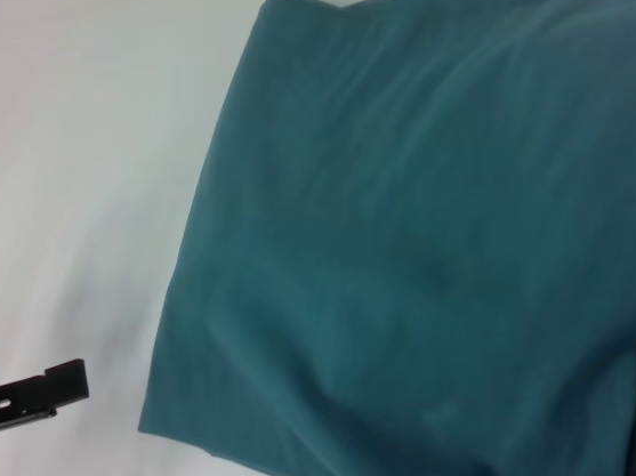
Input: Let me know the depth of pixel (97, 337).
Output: 16.4 inches
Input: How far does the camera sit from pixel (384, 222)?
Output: 10.1 inches
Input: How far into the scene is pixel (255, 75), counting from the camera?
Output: 13.7 inches
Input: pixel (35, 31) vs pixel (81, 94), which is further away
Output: Pixel (35, 31)
